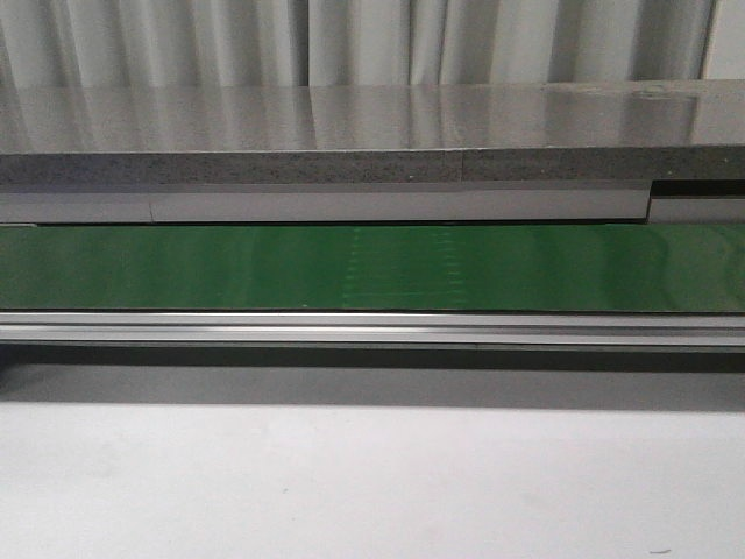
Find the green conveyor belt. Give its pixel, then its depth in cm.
(595, 268), 40.4 cm
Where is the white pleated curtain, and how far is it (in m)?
(44, 43), 1.270 m
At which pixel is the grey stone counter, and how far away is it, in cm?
(690, 131), 120.8 cm
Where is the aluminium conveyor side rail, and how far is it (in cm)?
(293, 328), 36.7 cm
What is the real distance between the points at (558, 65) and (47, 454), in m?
1.218
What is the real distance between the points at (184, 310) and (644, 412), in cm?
29.9
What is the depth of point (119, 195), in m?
0.698
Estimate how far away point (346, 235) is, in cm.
47.2
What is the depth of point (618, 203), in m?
0.678
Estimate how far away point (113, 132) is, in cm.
131.7
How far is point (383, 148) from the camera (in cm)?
64.6
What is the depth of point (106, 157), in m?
0.662
